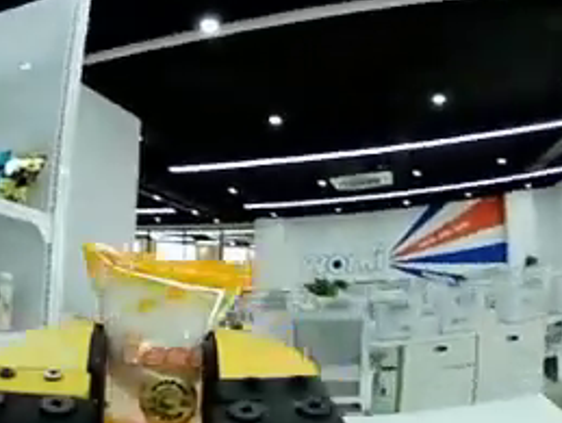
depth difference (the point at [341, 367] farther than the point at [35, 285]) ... 1.18 metres.
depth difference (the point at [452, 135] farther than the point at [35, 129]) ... 3.82 metres.
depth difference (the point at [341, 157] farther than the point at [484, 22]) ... 2.35 metres.
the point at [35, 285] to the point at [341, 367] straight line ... 1.70 metres.
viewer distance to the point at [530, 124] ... 4.88 metres.
